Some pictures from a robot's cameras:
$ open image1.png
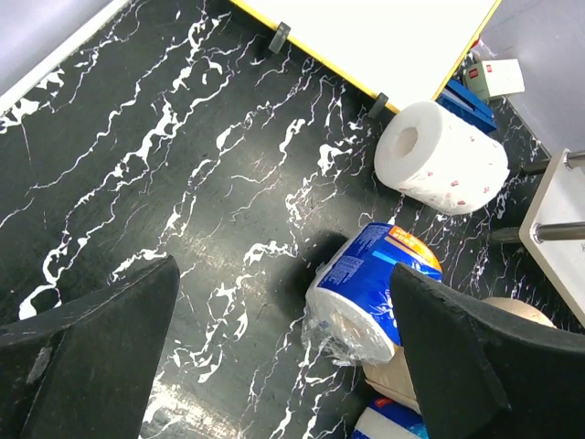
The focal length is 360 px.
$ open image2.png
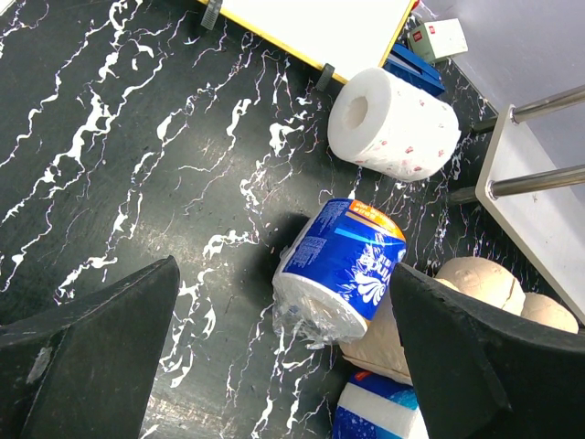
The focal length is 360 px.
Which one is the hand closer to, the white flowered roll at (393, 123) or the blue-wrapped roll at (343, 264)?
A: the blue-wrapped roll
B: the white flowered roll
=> A
